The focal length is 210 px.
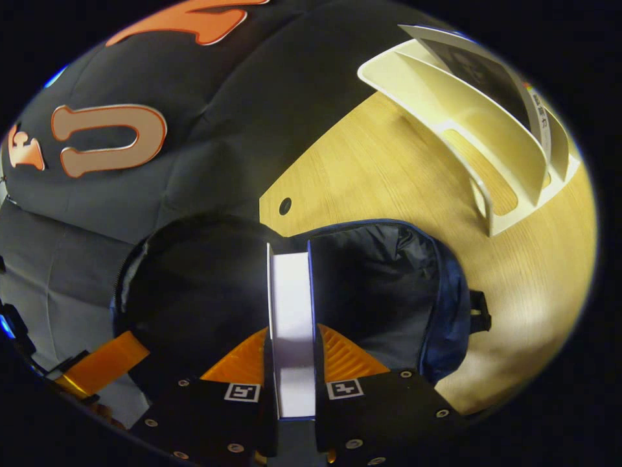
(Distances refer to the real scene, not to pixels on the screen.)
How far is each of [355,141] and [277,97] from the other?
0.674 feet

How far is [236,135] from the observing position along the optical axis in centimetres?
43.2

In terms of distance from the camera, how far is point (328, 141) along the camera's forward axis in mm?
496

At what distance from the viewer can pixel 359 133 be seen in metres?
0.42

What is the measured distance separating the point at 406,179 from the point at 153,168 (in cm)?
59.2

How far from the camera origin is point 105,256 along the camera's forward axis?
0.44 m

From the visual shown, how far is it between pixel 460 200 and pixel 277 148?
1.507ft

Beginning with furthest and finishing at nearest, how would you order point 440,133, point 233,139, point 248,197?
point 248,197, point 233,139, point 440,133

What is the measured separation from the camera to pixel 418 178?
0.31 meters

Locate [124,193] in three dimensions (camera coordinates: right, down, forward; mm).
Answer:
(-529, -139, 412)

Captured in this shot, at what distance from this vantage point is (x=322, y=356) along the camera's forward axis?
9.7cm

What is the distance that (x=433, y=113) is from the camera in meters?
0.24

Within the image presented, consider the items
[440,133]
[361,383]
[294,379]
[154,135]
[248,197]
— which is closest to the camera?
[361,383]

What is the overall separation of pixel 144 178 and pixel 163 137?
16.5 centimetres

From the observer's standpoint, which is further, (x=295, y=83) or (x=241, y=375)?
(x=295, y=83)

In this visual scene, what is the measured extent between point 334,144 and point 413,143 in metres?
0.21

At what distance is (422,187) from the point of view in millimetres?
298

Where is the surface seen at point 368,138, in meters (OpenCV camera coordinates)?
(0.131, -0.233, 0.401)

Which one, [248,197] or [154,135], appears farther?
[248,197]

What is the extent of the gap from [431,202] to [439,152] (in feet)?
0.33

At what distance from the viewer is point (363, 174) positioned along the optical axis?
1.296 ft

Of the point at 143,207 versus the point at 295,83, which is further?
the point at 143,207

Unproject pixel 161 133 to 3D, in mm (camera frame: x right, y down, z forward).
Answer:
(-319, -259, 323)
